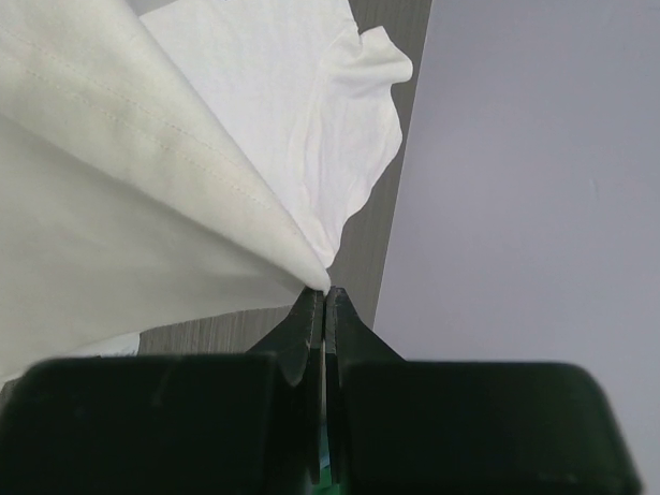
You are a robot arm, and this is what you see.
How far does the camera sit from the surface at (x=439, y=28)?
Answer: Approximately 50.7 centimetres.
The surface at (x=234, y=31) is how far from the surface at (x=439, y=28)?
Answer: Approximately 33.7 centimetres.
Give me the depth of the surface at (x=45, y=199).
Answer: Approximately 16.6 centimetres.
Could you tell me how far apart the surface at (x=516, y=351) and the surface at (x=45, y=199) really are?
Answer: Approximately 45.7 centimetres.
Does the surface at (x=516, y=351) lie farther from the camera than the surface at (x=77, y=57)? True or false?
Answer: True.
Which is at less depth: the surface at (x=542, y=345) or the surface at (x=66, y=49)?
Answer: The surface at (x=66, y=49).
